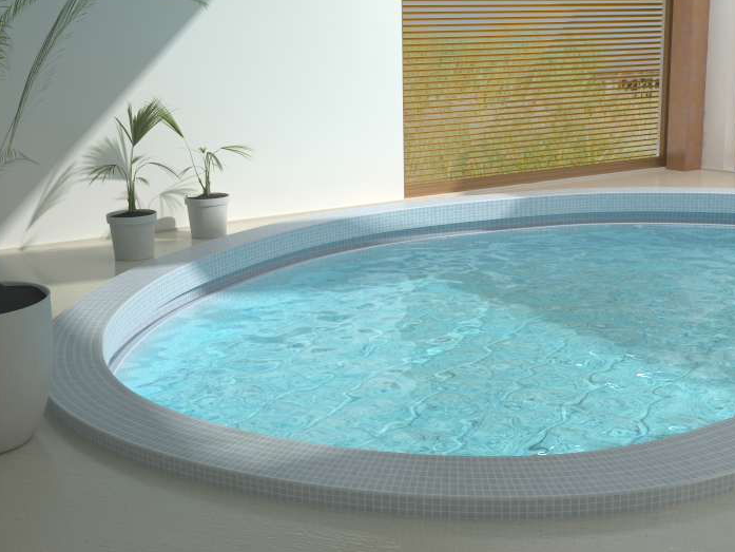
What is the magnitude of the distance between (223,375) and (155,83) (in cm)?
382

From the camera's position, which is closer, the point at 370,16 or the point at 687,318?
the point at 687,318

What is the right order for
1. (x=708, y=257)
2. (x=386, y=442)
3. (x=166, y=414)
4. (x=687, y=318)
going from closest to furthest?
(x=166, y=414) → (x=386, y=442) → (x=687, y=318) → (x=708, y=257)

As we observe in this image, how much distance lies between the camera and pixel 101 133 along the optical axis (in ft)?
27.2

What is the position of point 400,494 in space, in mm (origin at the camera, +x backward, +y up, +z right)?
(-3407, -785, 116)

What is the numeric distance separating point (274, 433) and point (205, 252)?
9.65ft

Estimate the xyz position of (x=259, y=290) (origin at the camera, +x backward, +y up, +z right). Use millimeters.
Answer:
(-7574, -119, -875)

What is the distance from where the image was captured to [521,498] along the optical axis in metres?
3.37

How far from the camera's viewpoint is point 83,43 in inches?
316

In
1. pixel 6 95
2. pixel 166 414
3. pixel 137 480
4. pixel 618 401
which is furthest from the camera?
pixel 6 95

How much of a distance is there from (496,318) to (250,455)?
3295 mm

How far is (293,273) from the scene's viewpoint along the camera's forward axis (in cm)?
812

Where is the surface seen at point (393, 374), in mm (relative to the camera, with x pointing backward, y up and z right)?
(-5613, -583, 155)

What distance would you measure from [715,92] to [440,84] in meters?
6.44

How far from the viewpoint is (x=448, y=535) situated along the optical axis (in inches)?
129

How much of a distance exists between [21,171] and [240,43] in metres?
2.37

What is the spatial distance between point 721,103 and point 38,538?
1044cm

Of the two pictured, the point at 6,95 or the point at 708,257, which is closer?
the point at 6,95

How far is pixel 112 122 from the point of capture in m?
8.30

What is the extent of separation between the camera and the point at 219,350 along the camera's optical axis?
6.09m

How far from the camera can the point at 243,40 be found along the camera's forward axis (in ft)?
28.9

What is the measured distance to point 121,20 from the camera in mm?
8170

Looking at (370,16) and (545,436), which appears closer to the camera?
(545,436)
